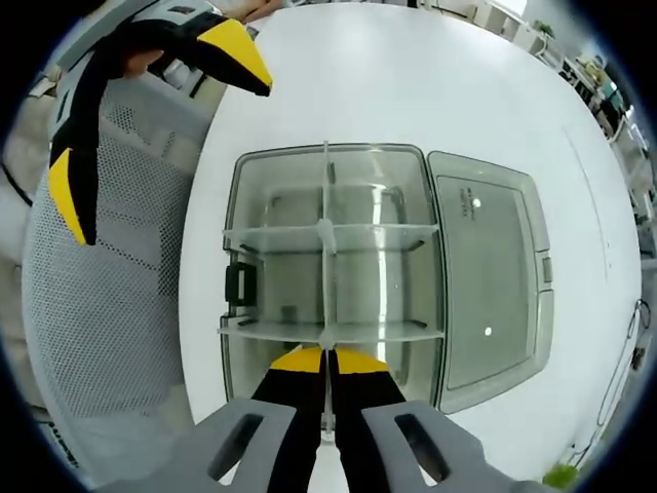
Can you tell me which is farther away, point [316, 78] or point [443, 235]?
Answer: point [316, 78]
Can you tell me which is farther away, point [323, 86] or point [340, 196]?
Answer: point [323, 86]
Can you tell me which is farther away, point [258, 158] or point [294, 269]?
Answer: point [294, 269]
Give me the range from the camera to point [255, 203]. Answer in cm. Digits only.
Answer: 14.1
need distance point [340, 196] to point [443, 235]
Answer in cm. Digits only.
Answer: 8.0
Distance between point [258, 158] and point [323, 86] please
Answer in cm. Digits only.
Answer: 14.3
distance point [294, 269] and point [316, 78]
Answer in cm. Digits only.
Answer: 21.4
